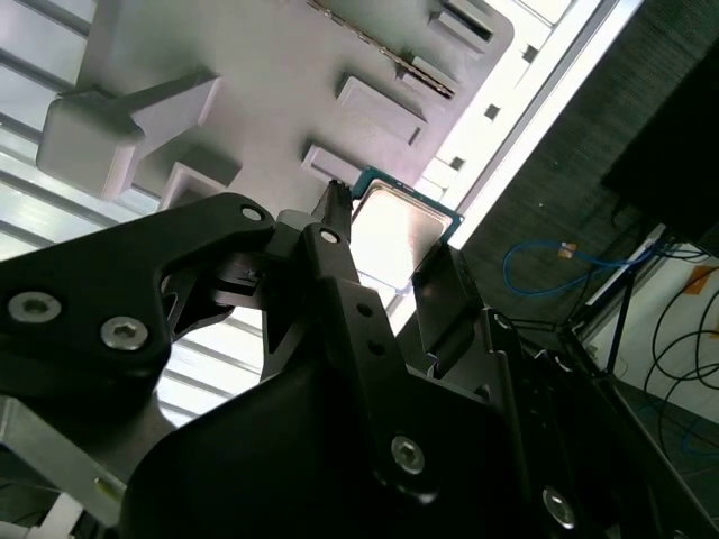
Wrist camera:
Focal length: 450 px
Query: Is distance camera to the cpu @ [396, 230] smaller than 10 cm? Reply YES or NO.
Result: NO
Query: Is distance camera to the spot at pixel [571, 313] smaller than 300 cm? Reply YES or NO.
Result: YES
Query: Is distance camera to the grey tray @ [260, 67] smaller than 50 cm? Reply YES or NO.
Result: YES
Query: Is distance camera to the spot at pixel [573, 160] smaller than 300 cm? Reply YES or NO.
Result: YES
